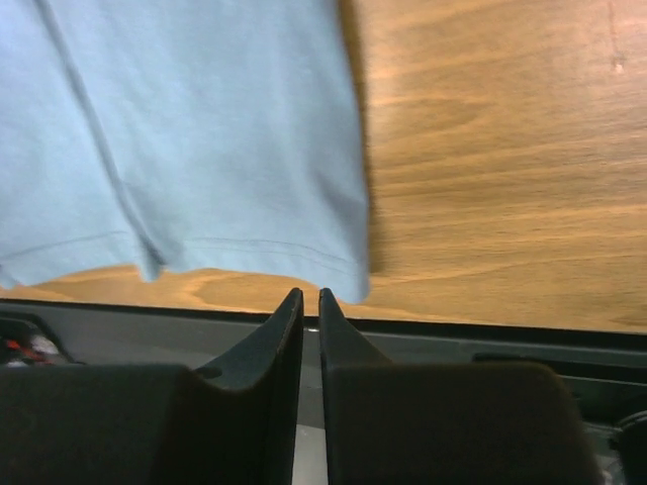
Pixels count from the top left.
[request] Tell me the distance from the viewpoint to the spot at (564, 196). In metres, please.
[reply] 0.148
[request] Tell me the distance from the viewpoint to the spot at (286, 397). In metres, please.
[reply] 0.100
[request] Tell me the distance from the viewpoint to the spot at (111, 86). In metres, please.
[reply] 0.182
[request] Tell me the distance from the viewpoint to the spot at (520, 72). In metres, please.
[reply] 0.128
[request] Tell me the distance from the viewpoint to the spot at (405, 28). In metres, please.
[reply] 0.130
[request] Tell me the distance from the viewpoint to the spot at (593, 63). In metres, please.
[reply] 0.120
